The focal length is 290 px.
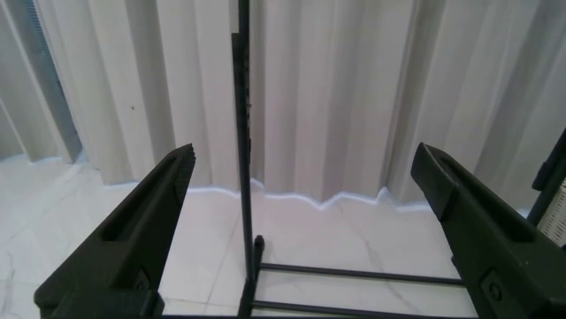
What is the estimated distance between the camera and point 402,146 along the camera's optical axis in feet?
3.937

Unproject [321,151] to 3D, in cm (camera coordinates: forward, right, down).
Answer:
(118.3, 16.5, -3.9)

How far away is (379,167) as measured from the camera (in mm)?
1238

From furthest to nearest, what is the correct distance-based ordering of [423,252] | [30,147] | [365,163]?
1. [30,147]
2. [365,163]
3. [423,252]

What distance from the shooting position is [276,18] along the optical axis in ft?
3.314

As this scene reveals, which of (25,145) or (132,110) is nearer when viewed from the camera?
(132,110)

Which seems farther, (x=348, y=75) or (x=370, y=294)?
(x=348, y=75)

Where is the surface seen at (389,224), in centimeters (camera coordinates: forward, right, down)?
(119.1, 45.0, 26.3)

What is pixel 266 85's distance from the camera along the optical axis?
1.121m

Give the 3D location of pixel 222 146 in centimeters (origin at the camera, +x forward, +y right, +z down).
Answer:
(124.7, -25.8, -6.4)

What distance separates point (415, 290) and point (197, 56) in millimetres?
1126

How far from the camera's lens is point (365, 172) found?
127.1cm

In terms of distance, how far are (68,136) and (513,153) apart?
205.9cm

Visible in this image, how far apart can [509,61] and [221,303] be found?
1.237 metres

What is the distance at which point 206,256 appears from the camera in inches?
39.58

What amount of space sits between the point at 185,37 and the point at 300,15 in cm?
43.3

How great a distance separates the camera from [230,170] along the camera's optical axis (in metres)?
1.291

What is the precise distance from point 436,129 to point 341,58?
1.555ft

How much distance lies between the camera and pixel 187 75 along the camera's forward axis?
1.128 meters

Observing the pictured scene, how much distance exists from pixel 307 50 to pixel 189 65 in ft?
1.502

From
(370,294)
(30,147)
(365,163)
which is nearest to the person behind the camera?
(370,294)

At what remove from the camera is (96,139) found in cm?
126.6

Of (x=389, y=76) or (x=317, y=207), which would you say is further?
(x=317, y=207)
